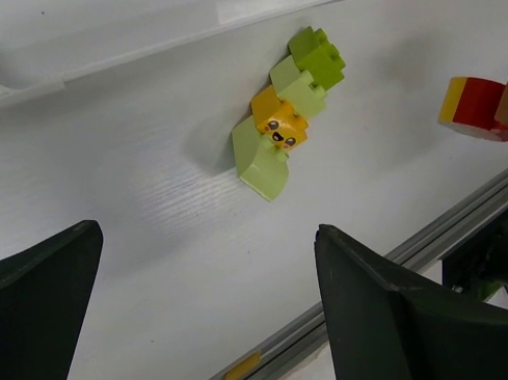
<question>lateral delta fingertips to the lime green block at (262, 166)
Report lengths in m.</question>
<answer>Right 0.031 meters</answer>
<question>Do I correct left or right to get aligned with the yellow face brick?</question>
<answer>Right</answer>
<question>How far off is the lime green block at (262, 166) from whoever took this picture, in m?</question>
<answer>0.249 meters</answer>
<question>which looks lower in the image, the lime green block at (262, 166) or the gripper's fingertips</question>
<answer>The gripper's fingertips</answer>
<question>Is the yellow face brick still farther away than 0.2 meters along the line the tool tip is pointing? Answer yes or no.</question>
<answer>No</answer>
